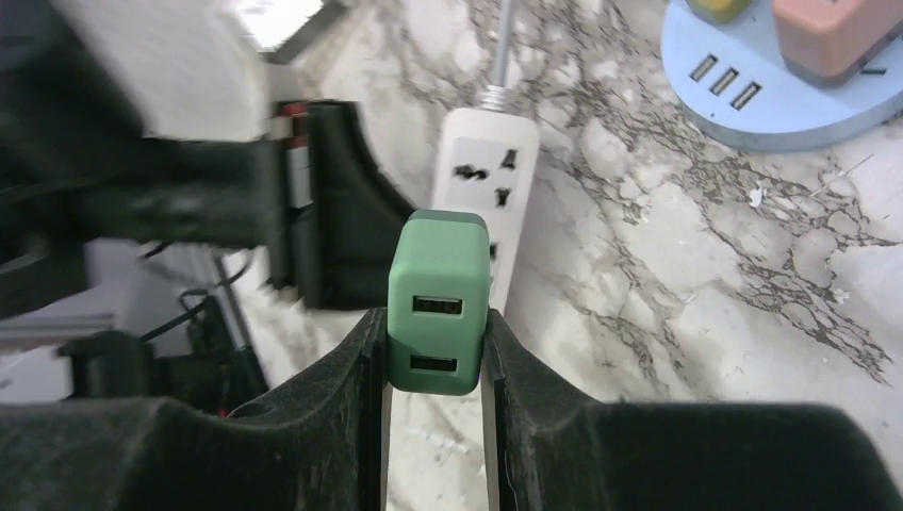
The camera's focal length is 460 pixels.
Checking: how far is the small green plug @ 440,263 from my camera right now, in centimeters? Around 11.7 cm.
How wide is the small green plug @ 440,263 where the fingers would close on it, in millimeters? Somewhere near 25 mm.
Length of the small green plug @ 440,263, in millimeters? Roughly 51 mm.
